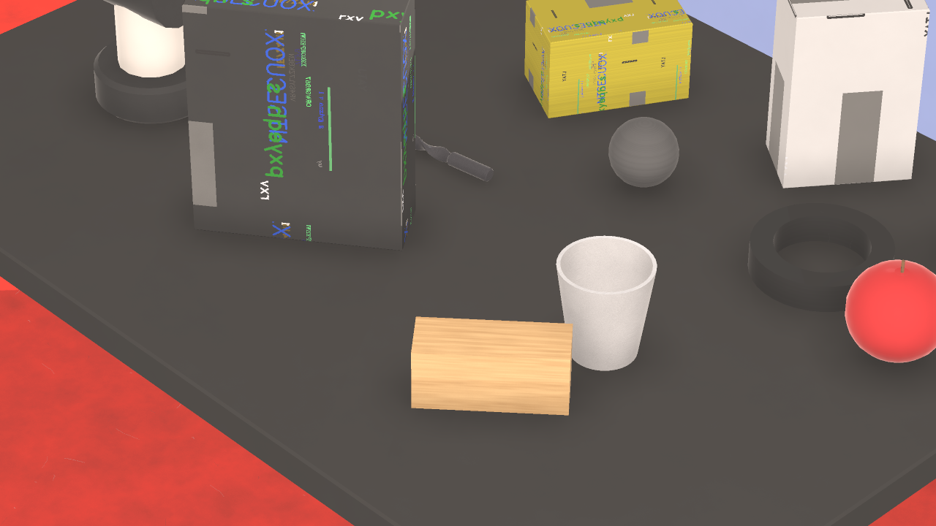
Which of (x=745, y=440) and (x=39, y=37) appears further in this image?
(x=39, y=37)

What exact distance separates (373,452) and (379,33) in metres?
0.32

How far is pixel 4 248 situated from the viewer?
7.802 feet

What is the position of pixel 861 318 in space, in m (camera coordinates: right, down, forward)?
(0.289, 0.041, 2.235)

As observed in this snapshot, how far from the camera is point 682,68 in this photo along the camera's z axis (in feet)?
8.34

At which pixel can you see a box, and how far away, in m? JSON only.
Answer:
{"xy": [606, 53], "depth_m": 2.513}

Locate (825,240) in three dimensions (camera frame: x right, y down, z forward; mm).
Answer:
(282, -18, 2393)

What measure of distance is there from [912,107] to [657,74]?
9.09 inches

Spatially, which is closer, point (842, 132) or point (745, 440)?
point (745, 440)

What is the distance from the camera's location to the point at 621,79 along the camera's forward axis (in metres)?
2.53

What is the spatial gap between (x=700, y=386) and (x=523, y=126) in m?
0.37

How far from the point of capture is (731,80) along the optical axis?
2.59 meters

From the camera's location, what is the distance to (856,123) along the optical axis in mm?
2425

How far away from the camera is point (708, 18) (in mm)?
3181

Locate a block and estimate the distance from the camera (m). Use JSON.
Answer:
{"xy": [491, 365], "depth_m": 2.191}

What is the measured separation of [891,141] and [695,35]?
269mm

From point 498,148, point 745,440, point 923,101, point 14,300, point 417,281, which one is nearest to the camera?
point 745,440

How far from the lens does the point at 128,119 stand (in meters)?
2.52

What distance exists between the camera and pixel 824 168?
2.45 m
